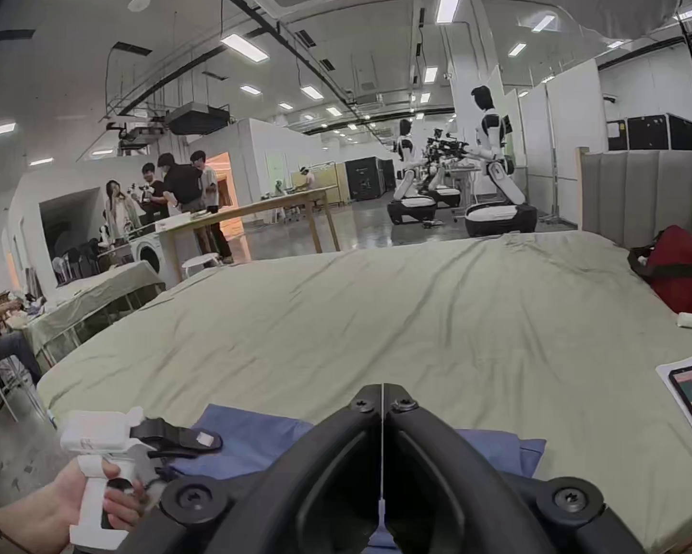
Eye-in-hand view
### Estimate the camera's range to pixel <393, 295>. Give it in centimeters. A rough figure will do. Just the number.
69

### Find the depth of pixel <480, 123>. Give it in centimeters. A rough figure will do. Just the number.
204

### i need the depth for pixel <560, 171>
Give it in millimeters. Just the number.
2296

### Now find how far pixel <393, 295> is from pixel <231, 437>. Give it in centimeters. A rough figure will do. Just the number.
50

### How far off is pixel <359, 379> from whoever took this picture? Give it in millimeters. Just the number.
418

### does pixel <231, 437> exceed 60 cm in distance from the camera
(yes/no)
No

